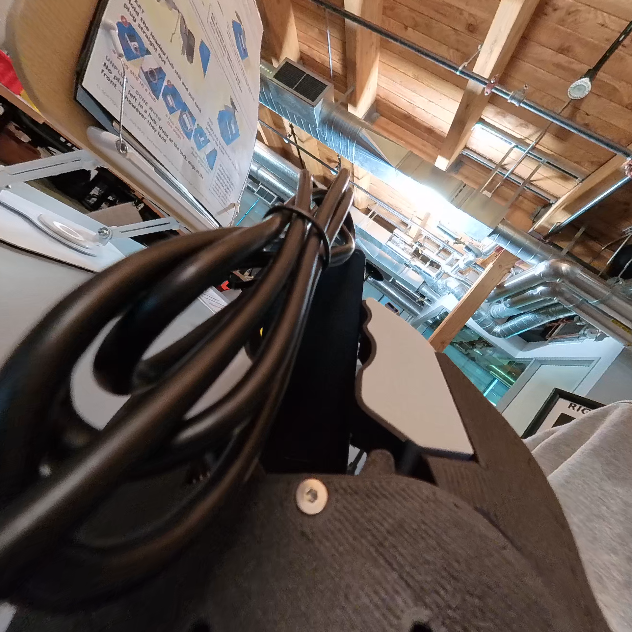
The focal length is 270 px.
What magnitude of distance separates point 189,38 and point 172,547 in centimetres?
46.8

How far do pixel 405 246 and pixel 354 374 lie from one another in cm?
531.5

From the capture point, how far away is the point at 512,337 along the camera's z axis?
13.600ft

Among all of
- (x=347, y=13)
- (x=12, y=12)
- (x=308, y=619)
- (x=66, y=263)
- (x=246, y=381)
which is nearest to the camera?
(x=308, y=619)

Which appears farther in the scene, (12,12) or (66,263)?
(66,263)

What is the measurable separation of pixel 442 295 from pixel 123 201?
5.227m

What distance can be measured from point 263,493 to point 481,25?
130.96 inches

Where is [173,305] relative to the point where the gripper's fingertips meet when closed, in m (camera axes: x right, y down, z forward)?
(-0.029, 0.006, -0.088)

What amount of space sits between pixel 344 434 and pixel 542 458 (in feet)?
1.125

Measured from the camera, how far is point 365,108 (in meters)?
3.249

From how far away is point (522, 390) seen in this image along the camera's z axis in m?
3.530

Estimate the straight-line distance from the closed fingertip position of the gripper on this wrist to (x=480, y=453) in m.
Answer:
0.101

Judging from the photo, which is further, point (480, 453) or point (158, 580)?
point (480, 453)

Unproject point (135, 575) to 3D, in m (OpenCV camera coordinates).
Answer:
(-0.028, 0.040, 0.041)

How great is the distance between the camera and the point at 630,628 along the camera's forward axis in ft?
0.570

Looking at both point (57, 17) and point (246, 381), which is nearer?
point (246, 381)

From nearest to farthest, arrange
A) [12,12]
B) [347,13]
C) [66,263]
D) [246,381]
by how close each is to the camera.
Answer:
[246,381]
[12,12]
[66,263]
[347,13]

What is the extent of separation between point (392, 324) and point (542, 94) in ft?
10.793

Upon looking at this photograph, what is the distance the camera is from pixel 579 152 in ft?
7.620

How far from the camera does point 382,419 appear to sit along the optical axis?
0.225 ft

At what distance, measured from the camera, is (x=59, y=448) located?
45mm

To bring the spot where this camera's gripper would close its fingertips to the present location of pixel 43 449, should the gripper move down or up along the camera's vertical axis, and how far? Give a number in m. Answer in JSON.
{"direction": "down", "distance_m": 0.030}

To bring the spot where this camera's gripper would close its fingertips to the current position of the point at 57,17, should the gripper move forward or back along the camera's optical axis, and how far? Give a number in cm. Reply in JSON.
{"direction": "forward", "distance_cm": 5.7}

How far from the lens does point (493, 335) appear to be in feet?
13.185

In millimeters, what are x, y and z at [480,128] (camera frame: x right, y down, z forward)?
(1688, -1917, 2716)

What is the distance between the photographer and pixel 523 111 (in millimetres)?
2357

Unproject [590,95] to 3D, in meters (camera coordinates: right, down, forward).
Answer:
(2.052, -1.648, 1.983)
